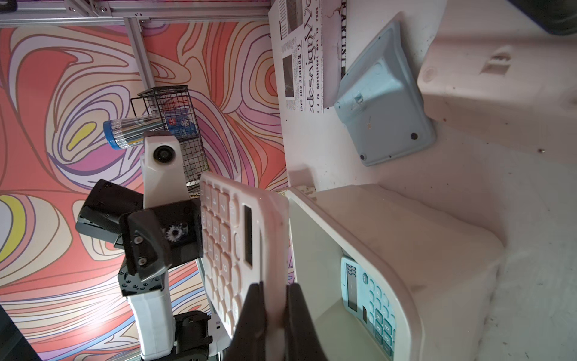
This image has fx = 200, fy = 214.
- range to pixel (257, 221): 10 centimeters
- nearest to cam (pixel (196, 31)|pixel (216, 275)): Pixel (216, 275)
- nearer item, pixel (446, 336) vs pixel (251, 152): Pixel (446, 336)
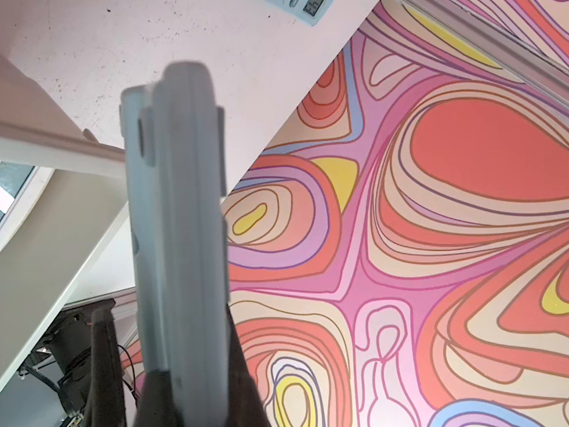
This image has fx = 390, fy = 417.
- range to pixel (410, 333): 75 centimeters
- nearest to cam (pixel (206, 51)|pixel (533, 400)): Pixel (206, 51)
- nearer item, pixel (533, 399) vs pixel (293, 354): Pixel (533, 399)
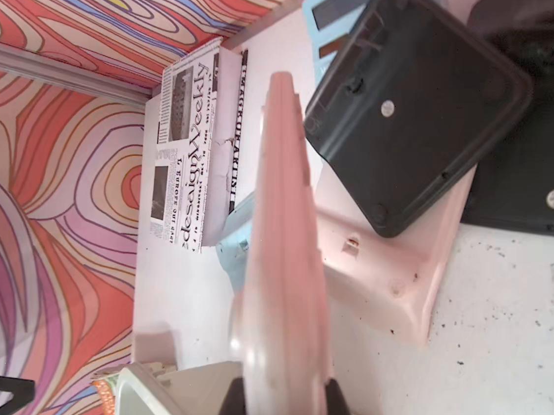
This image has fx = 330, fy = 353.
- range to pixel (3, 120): 61 centimeters
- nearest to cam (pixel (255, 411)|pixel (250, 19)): Pixel (255, 411)
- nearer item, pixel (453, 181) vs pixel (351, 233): Pixel (453, 181)
